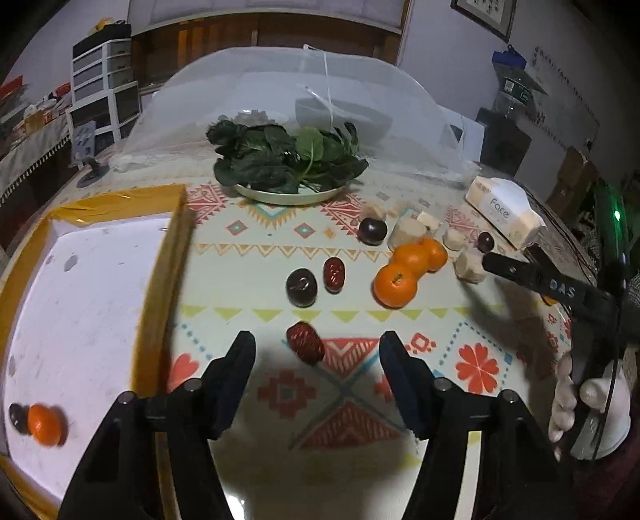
Q: Which side of the frame, left or right, is free of the tray @ [164, 256]?
[A] left
[B] right
A: [B] right
Q: Would turning the camera to the left make the tray @ [164, 256] drift toward the edge of the frame?
[A] yes
[B] no
A: [B] no
